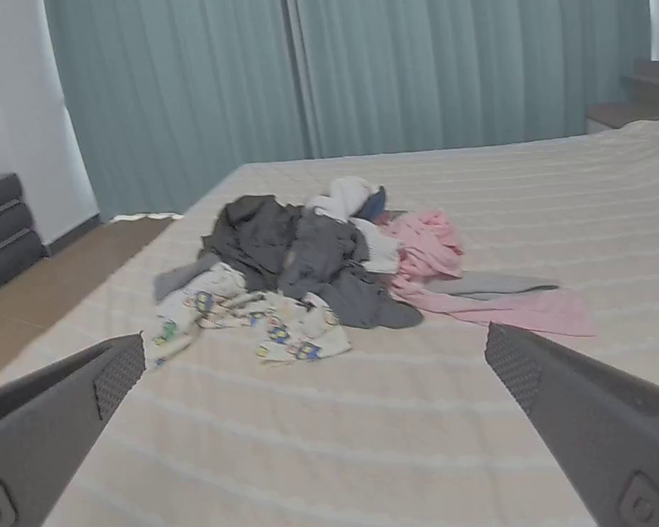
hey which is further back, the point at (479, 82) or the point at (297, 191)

the point at (479, 82)

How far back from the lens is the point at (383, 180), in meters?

1.167 meters

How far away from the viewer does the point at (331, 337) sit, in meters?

0.577 meters

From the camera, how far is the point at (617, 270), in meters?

0.585 meters

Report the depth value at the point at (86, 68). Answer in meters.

1.655 meters

